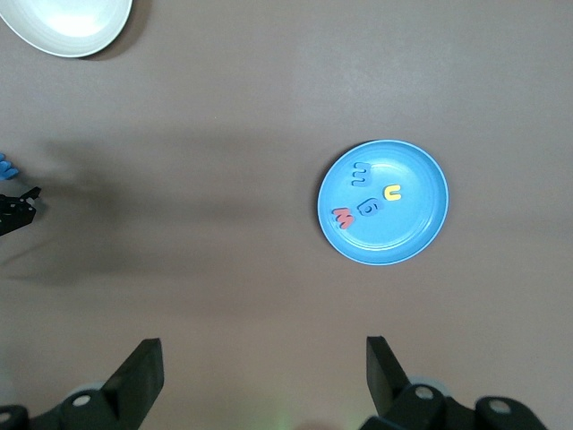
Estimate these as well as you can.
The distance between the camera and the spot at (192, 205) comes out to 56.0 cm.
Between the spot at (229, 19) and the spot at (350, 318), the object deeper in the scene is the spot at (350, 318).
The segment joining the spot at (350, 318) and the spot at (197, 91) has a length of 45.1 cm.
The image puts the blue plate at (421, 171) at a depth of 52.7 cm.
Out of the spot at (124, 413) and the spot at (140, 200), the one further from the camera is the spot at (140, 200).
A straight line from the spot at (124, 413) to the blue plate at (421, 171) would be 50.5 cm long.
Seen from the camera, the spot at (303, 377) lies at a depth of 65.4 cm.
